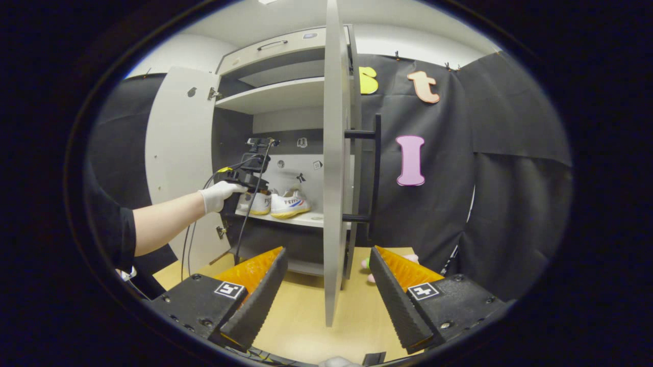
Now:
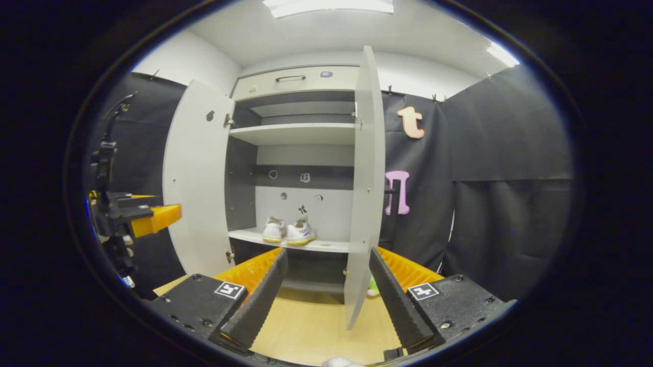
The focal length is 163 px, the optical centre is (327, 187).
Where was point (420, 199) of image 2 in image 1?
[437, 169]
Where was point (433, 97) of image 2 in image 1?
[446, 64]
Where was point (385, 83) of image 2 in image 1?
[391, 49]
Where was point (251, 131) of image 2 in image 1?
[235, 99]
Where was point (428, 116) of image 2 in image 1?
[443, 82]
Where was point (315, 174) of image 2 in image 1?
[313, 138]
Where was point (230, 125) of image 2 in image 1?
[216, 97]
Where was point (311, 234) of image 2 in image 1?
[303, 205]
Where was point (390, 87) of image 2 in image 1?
[396, 53]
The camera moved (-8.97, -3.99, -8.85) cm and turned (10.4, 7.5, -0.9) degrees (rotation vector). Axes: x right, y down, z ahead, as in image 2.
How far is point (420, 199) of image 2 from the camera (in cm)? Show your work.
In image 1: (437, 169)
Lens distortion: too large to triangulate
Depth ≈ 95.6 cm
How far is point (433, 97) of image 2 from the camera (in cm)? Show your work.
In image 1: (446, 64)
Lens distortion: too large to triangulate
Depth ≈ 93.9 cm
